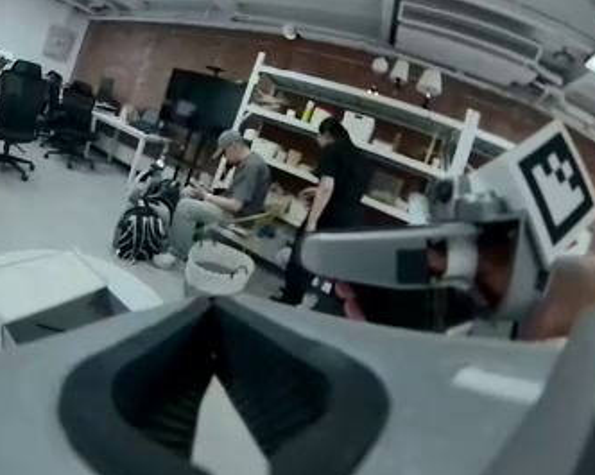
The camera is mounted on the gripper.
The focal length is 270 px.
Operator: Estimate the real-world distance between pixel (386, 129) and the box at (49, 296).
A. 43.2 feet
B. 10.1 feet
C. 20.9 feet
Robot: B. 10.1 feet
Operator: For this image, determine the depth of the box at (49, 296).
A. 4.0 feet
B. 2.2 feet
C. 1.3 feet
D. 0.7 feet
Robot: C. 1.3 feet
Operator: Can you tell how far pixel (343, 181) is from the camera?
A. 20.3 feet
B. 10.9 feet
C. 5.9 feet
D. 37.8 feet
Robot: C. 5.9 feet
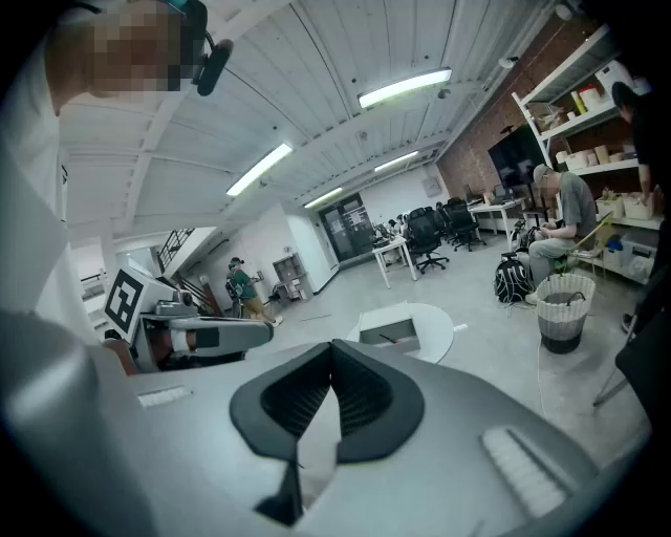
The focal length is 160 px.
Operator: Estimate the real-world distance between the box at (388, 335) and pixel (315, 160).
A. 5.4 feet
B. 2.6 feet
C. 11.3 feet
D. 1.2 feet
Robot: C. 11.3 feet
Operator: For this image, determine the depth of pixel (429, 357).
A. 0.7 feet
B. 1.0 feet
C. 1.5 feet
D. 2.2 feet
Robot: C. 1.5 feet
Operator: Can you tell how far pixel (242, 129) is from the camera?
A. 4.8 feet
B. 3.2 feet
Robot: A. 4.8 feet
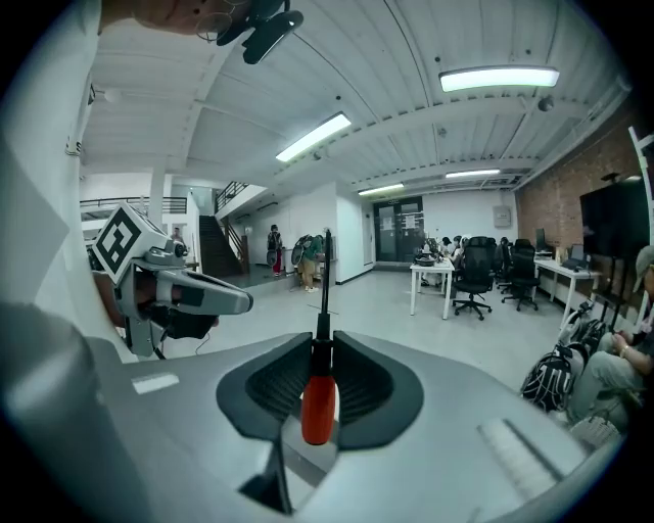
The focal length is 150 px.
Operator: Estimate the real-world distance between pixel (339, 300) and pixel (263, 181).
A. 17.0 feet
B. 10.3 feet
Robot: B. 10.3 feet
Operator: For this image, determine the depth of pixel (459, 287).
A. 3.5 feet
B. 10.4 feet
C. 6.1 feet
D. 2.1 feet
Robot: C. 6.1 feet
Operator: Can you tell how far pixel (339, 300) is from the camera?
A. 45.3 feet
B. 27.2 feet
C. 16.3 feet
D. 9.8 feet
Robot: D. 9.8 feet
